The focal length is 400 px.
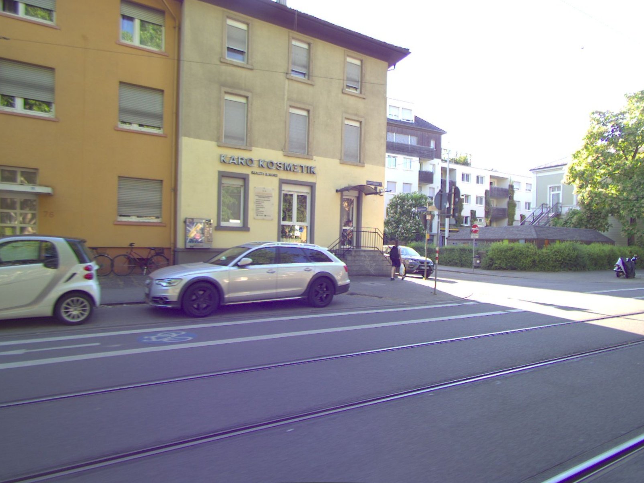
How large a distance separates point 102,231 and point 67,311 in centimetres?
708

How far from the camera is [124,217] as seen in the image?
1389 cm

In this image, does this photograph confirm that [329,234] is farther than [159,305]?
Yes

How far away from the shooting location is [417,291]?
12.1 m

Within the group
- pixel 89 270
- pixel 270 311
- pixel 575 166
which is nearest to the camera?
pixel 89 270

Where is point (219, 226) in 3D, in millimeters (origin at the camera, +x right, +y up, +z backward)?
(-3766, 550, -14587)

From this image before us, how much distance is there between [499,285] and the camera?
49.4 ft

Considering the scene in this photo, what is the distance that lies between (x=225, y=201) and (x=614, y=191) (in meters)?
29.5

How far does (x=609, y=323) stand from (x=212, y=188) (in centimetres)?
1220

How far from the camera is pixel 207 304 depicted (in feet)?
26.7

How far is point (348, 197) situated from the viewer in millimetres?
20757

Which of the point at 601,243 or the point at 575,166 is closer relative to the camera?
the point at 601,243

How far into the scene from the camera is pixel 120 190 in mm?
13786

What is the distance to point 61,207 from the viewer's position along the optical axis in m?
12.8

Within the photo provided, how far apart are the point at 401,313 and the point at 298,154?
9524mm

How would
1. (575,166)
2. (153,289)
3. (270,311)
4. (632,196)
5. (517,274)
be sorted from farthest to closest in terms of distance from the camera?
(575,166)
(632,196)
(517,274)
(270,311)
(153,289)

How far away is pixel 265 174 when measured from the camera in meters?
15.5

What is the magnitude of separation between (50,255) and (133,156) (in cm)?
773

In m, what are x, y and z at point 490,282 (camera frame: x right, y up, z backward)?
(6.89, -1.63, -16.22)

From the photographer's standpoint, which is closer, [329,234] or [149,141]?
[149,141]

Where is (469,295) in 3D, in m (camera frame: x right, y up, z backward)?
(4.47, -1.57, -11.95)

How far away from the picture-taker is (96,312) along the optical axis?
25.1ft

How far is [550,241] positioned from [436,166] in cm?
2519
